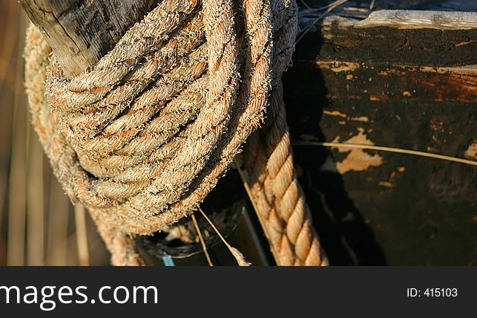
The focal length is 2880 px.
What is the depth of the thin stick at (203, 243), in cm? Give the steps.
Edge pixels: (191, 214), (211, 266)
Actual span ≈ 2.8 cm
Span in pixels = √((211 − 191)² + (266 − 214)²) = 56 px
Depth = focal length × actual span ÷ span in pixels = 2880 × 2.8 ÷ 56 = 144.0 cm
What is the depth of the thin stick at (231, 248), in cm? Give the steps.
Edge pixels: (198, 210), (248, 266)
Actual span ≈ 3.7 cm
Span in pixels = √((248 − 198)² + (266 − 210)²) = 75 px
Depth = focal length × actual span ÷ span in pixels = 2880 × 3.7 ÷ 75 = 142.1 cm
